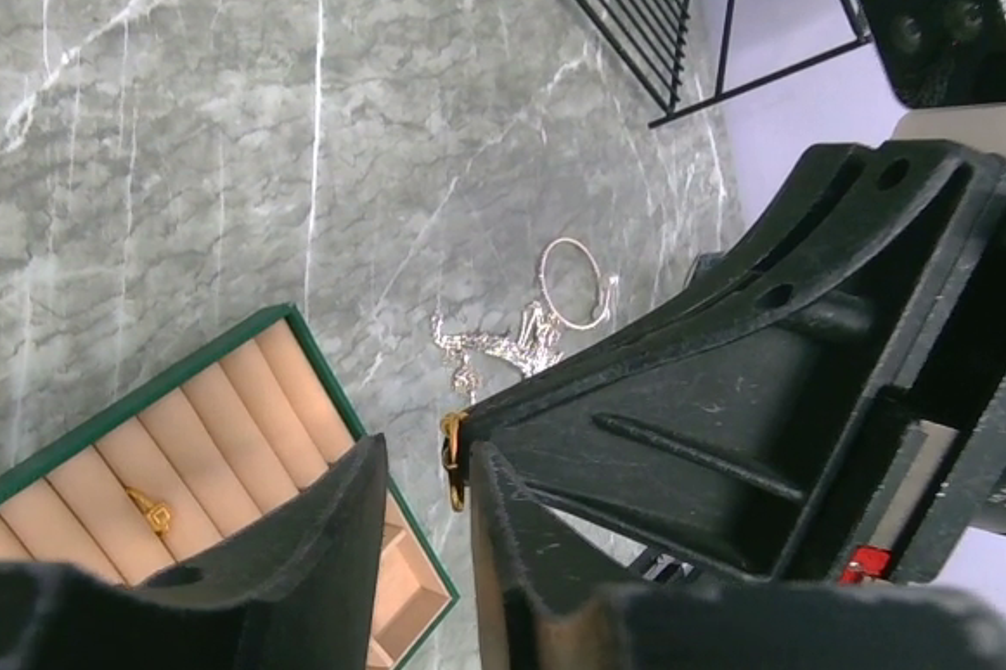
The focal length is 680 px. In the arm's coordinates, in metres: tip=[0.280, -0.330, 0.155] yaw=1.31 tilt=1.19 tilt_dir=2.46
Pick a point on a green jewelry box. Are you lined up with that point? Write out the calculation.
Green jewelry box: pixel (234, 430)
Going straight down, the gripper lands at: (193, 453)
Error right in the image ≈ 0.014 m
Error up in the image ≈ 0.009 m
Image right, in the arm's axes = (cos(yaw), sin(yaw)) = (cos(1.31), sin(1.31)) = (0.258, 0.966)
Image up, in the arm's axes = (-sin(yaw), cos(yaw)) = (-0.966, 0.258)
Move = error right · image right + error up · image up = 0.014 · (0.258, 0.966) + 0.009 · (-0.966, 0.258) = (-0.005, 0.016) m
Goal = tip + move = (0.280, -0.330) + (-0.005, 0.016) = (0.275, -0.314) m
Length of the move = √((-0.005)² + 0.016²) = 0.017 m
Lined up (within 0.02 m)? 0.017 < 0.02, so yes
